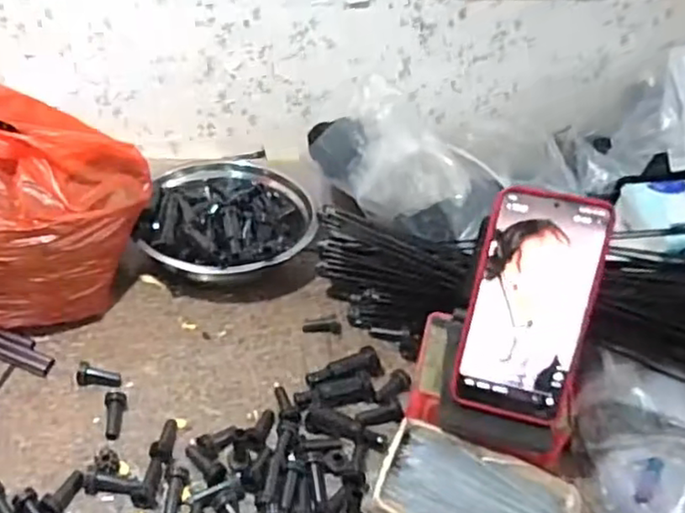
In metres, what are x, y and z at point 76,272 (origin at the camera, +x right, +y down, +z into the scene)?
(-0.242, 0.014, 0.560)

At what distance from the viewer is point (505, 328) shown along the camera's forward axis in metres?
0.506

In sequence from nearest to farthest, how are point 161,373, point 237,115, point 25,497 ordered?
point 25,497 → point 161,373 → point 237,115

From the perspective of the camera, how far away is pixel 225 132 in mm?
784

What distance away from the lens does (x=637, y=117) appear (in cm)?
76.0

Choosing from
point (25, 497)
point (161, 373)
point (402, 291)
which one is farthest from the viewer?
point (402, 291)

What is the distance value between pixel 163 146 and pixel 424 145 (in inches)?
12.06

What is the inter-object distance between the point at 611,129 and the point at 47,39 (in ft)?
2.017

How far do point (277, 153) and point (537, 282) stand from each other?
1.333 feet

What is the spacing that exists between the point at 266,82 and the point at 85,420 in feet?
1.419

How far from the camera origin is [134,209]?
1.970ft

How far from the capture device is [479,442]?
0.519 m

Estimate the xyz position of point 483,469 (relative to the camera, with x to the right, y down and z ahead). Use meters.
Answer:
(0.099, 0.158, 0.509)

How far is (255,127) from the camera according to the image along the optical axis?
78.9 centimetres

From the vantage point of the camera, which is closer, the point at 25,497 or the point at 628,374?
the point at 25,497

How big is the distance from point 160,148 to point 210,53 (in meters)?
0.131

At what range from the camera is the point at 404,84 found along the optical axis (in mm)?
786

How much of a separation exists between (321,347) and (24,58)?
0.458 meters

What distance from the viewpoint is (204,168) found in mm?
702

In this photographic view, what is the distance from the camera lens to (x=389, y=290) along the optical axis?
2.132 feet

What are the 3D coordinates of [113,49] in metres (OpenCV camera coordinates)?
(-0.257, -0.232, 0.699)

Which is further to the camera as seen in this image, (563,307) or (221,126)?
(221,126)
